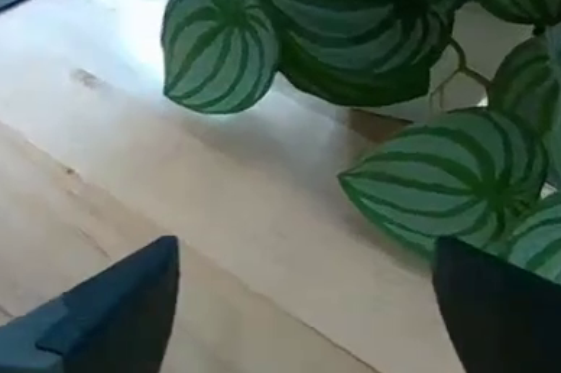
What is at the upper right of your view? It is a plant with striped green leaves.
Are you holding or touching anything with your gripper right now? No, my gripper is open and empty.
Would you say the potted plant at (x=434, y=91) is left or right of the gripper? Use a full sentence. Relative to my fingers, the potted plant at (x=434, y=91) is on my right.
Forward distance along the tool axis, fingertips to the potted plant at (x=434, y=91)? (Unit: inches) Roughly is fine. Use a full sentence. The fingertips would draw even with the potted plant at (x=434, y=91) after a forward move of 2 inches.
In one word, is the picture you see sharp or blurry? Blurry
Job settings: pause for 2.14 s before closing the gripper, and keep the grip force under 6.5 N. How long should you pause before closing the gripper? 2.14 s
